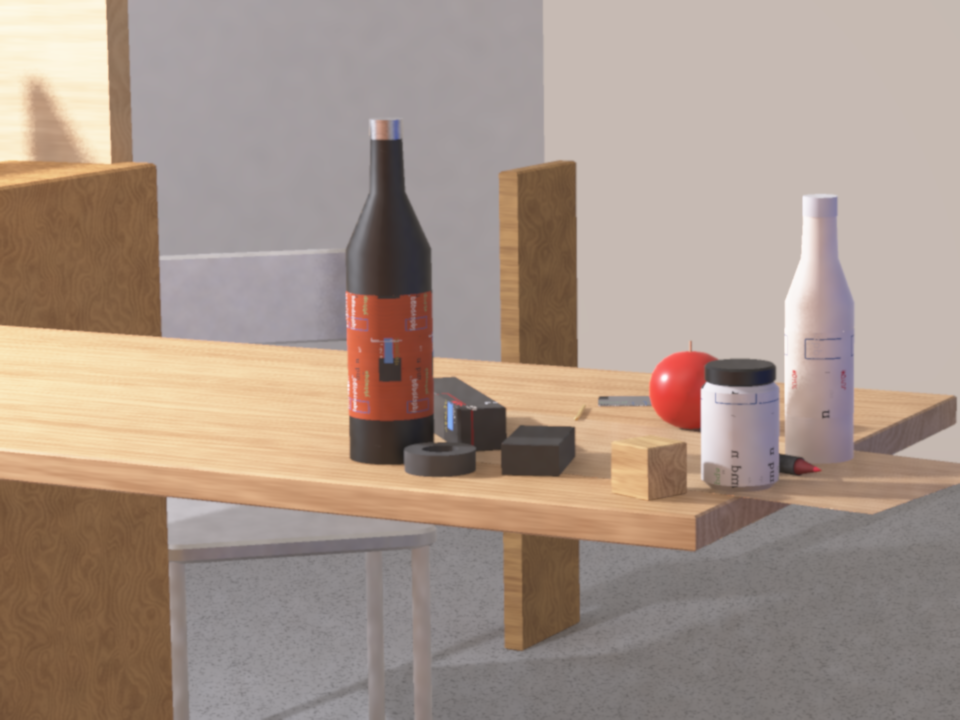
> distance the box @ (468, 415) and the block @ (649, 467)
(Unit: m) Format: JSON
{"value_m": 0.27}
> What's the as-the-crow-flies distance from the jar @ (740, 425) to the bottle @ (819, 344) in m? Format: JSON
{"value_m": 0.15}
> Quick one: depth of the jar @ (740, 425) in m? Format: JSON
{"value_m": 2.46}
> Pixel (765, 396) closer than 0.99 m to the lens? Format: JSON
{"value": false}
